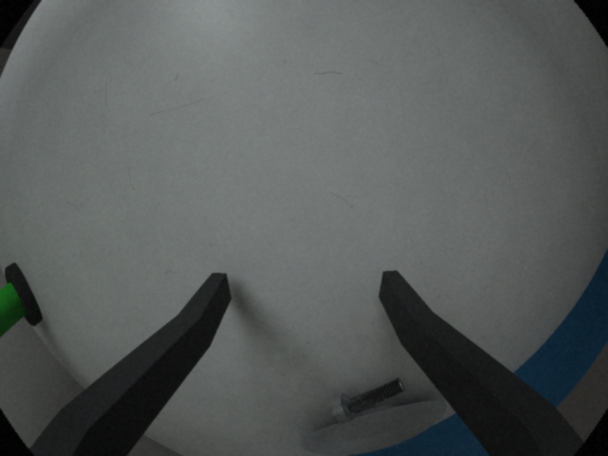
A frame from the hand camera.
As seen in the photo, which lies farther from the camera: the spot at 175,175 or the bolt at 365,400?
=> the bolt at 365,400
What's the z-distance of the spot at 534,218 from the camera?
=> about 8.9 cm
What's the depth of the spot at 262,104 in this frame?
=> about 7.3 cm
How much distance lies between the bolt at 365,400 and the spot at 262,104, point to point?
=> about 17.6 cm
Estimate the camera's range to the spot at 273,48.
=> about 6.6 cm
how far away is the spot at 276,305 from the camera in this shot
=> about 10.0 cm
